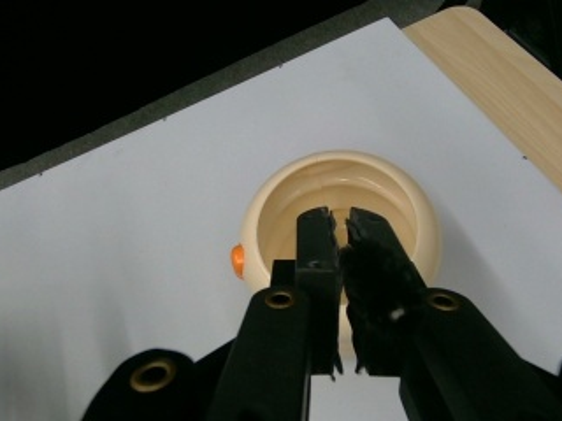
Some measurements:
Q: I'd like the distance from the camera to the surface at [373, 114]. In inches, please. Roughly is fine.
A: The surface at [373, 114] sits about 13 inches away.
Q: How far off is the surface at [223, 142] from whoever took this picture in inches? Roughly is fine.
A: The depth is 14 inches.
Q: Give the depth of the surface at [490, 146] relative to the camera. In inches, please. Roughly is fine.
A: I'd say 12 inches.
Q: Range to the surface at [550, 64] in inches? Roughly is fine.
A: The surface at [550, 64] sits about 45 inches away.
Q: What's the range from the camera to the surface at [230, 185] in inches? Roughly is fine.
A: It's 13 inches away.
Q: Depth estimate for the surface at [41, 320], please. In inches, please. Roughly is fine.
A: It's about 12 inches away.
